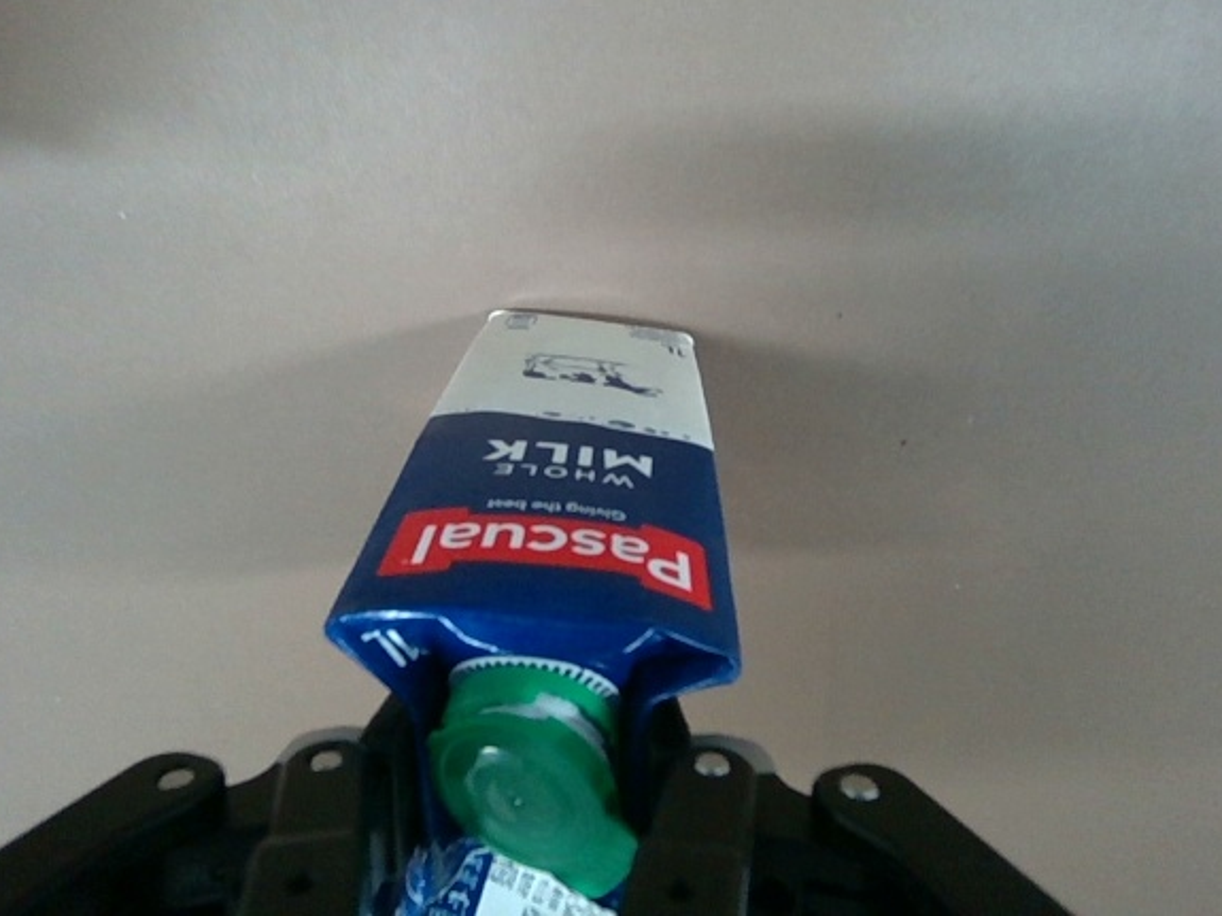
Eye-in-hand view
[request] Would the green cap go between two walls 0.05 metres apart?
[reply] yes
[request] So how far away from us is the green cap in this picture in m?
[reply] 0.121
